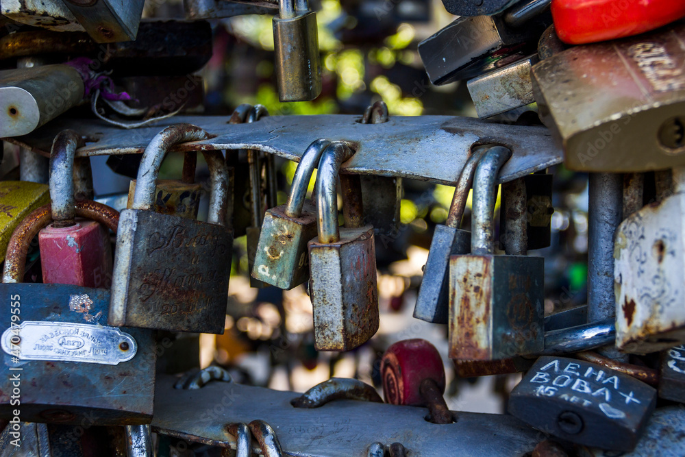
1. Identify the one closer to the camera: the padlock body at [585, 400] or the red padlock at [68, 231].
The padlock body.
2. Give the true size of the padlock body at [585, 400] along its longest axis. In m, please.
0.055 m.
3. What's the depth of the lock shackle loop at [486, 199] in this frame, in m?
0.330 m.
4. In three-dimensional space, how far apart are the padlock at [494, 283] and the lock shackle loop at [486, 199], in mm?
38 mm.
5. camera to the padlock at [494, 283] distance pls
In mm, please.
312 mm.
